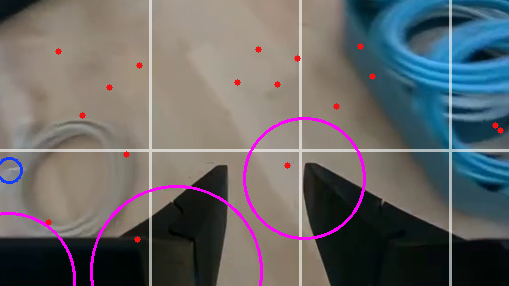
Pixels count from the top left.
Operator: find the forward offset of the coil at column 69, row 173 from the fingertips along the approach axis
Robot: Counting only the direction the gripper points, the coil at column 69, row 173 is ahead of the jaw tips by 19.2 cm.
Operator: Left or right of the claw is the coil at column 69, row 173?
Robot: To reach the coil at column 69, row 173, the hand has to go left.
